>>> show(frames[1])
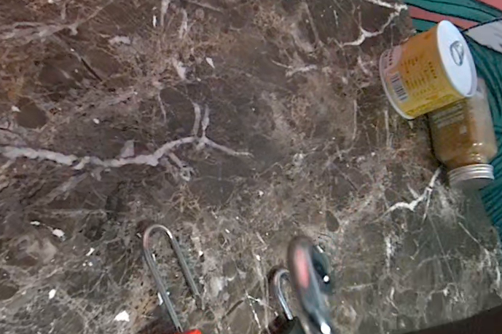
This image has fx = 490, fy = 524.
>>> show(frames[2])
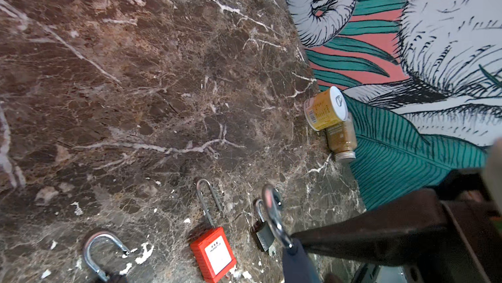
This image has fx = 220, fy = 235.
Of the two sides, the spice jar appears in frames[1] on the right.
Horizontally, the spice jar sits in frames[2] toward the right.
